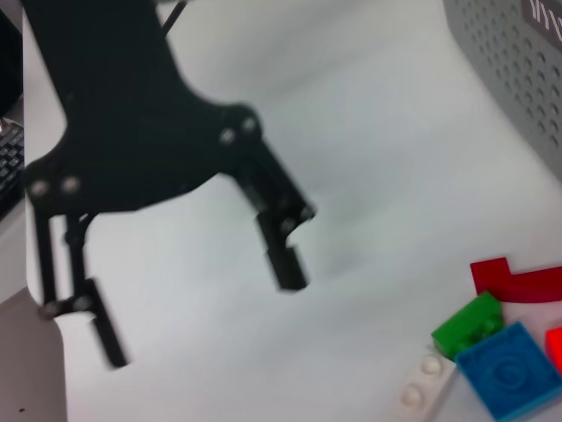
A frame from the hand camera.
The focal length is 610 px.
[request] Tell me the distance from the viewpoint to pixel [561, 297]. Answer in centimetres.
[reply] 26.7 centimetres
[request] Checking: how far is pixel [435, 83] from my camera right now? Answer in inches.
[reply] 14.5 inches
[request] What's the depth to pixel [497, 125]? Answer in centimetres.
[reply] 33.3 centimetres
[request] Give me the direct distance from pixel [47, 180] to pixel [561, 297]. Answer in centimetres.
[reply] 21.4 centimetres
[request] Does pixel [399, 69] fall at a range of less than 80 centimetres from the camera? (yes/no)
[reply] yes
